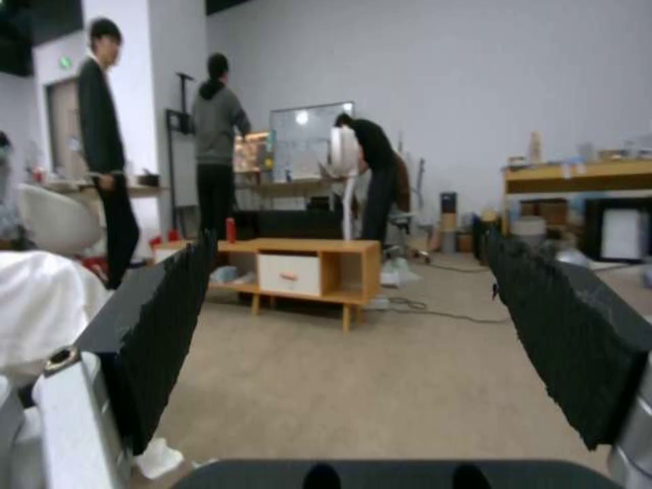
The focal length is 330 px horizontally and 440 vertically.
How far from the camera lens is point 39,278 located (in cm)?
76.6

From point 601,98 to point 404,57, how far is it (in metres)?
2.158

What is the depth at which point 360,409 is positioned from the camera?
1263mm

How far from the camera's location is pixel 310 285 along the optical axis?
1.992 m

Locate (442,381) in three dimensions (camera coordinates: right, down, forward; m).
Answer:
(0.500, 0.447, 1.423)

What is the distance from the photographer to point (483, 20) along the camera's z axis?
12.670 ft

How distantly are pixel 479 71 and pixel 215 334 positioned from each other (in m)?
3.712

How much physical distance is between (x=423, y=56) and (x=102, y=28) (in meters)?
3.422

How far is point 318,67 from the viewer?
15.672ft

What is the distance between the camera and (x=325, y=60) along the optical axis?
4.722m

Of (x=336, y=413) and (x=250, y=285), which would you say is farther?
(x=250, y=285)

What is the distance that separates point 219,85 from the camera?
9.589 feet

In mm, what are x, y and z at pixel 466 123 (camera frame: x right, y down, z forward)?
(1710, -1100, 4022)

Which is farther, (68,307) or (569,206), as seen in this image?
(569,206)

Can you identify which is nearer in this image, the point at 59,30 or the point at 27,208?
the point at 27,208

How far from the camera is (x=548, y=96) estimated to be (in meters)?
3.646

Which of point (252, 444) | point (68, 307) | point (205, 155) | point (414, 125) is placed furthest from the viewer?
point (414, 125)

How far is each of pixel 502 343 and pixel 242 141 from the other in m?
2.857

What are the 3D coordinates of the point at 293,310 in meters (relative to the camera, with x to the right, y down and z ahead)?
(-0.235, 0.351, 2.339)

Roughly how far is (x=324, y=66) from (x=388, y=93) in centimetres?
99.4

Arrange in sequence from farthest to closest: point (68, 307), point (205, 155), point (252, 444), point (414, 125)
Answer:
point (414, 125)
point (205, 155)
point (252, 444)
point (68, 307)

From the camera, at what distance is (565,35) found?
3555mm

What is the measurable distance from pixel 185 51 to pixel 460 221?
12.826 feet
